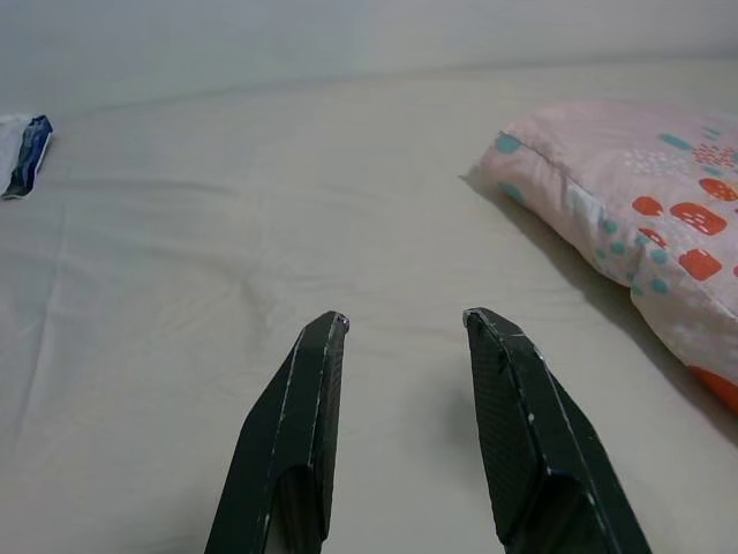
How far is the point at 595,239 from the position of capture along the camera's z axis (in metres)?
0.47

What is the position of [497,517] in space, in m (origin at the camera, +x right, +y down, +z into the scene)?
(0.021, 0.042, 0.079)

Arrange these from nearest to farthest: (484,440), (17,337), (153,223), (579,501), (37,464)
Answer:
1. (579,501)
2. (484,440)
3. (37,464)
4. (17,337)
5. (153,223)

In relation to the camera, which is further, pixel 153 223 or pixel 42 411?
pixel 153 223

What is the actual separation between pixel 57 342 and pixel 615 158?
0.63m

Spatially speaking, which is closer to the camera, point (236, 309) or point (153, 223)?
point (236, 309)

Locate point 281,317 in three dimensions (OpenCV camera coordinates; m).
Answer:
(-0.096, 0.046, 0.485)

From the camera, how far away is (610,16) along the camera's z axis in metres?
0.88

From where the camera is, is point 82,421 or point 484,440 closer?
point 484,440

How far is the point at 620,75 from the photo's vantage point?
2.974 ft

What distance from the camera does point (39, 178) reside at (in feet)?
2.34

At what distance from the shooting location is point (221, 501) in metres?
0.06

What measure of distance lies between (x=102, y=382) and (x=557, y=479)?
1.644 feet

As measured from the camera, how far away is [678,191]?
455 mm

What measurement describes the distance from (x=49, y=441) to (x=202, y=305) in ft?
0.60

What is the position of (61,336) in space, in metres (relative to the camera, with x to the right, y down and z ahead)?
(-0.342, 0.068, 0.506)

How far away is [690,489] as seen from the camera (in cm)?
37.9

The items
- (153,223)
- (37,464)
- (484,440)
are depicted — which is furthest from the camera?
(153,223)

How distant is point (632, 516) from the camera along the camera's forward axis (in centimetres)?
6.2

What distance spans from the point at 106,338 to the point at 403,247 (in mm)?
341

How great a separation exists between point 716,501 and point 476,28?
2.626 ft

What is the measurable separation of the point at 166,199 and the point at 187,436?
362mm

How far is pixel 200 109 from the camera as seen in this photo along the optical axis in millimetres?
814
